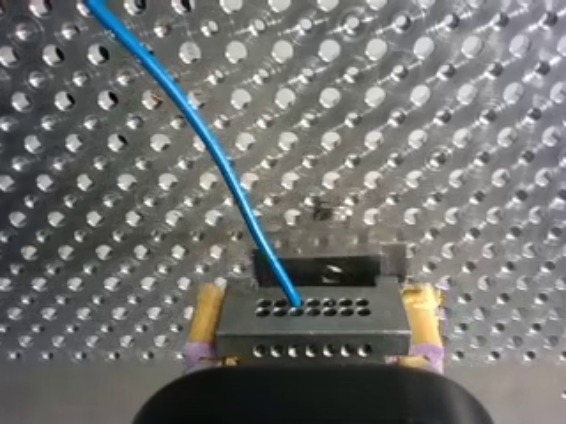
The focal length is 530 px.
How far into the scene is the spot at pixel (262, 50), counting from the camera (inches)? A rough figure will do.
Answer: 10 inches.
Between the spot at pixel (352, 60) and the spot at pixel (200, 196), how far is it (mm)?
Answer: 107 millimetres.
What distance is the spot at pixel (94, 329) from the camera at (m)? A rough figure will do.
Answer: 0.33 metres.
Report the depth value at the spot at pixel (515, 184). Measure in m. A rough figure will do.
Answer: 0.27 metres.
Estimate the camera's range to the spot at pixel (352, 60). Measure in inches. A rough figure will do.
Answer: 10 inches.
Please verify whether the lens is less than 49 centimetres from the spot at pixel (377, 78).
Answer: Yes.
